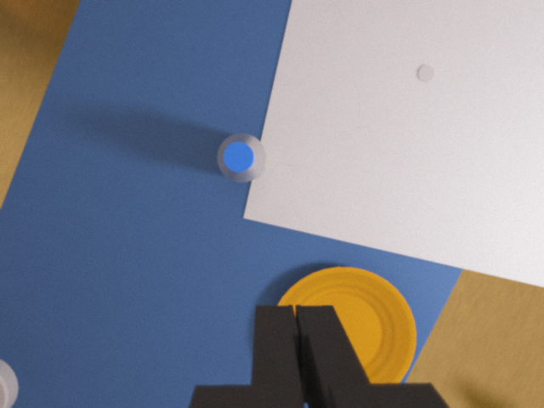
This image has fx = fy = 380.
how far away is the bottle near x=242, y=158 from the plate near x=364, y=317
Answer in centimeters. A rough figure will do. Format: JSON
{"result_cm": 28}
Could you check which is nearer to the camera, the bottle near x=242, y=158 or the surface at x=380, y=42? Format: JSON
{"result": "bottle near x=242, y=158"}
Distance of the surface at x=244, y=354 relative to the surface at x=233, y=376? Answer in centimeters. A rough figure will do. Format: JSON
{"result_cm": 4}
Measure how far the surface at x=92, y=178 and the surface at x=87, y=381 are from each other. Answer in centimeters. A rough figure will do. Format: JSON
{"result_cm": 28}
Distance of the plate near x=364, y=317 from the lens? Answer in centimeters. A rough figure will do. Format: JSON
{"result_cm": 50}
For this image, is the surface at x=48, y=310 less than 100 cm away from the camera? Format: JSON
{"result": true}
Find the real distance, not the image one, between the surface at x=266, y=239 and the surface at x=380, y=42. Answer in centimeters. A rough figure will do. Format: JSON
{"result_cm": 29}
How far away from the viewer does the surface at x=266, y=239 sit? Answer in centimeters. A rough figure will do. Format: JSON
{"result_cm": 50}
